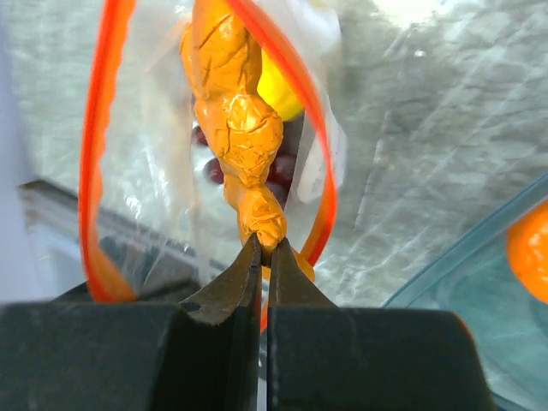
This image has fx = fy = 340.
the spot at (452, 134) depth (metres) = 0.239
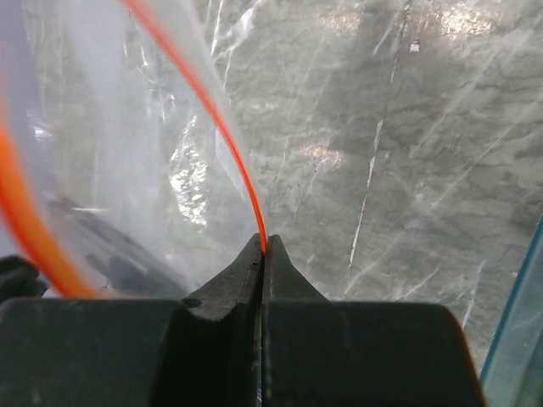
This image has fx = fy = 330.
the spot at (469, 244) depth (metres) = 0.191
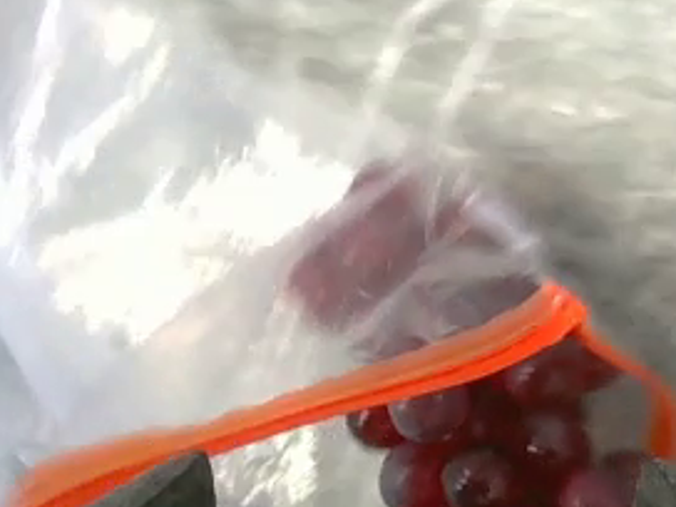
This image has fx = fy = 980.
the spot at (552, 113) depth (metres) = 0.297
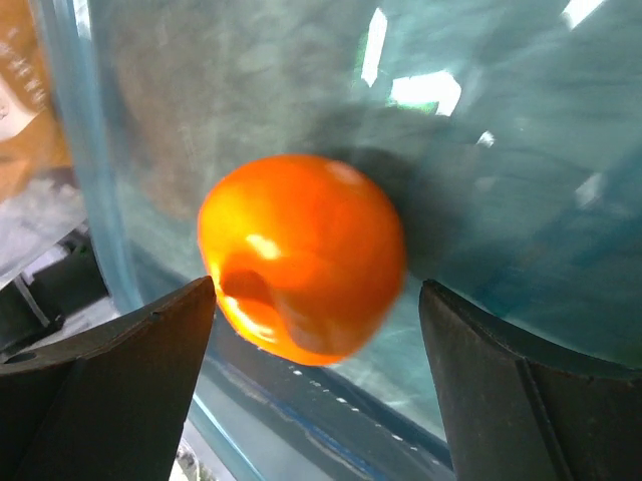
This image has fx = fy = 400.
the spot at (593, 239) depth (metres) = 0.113
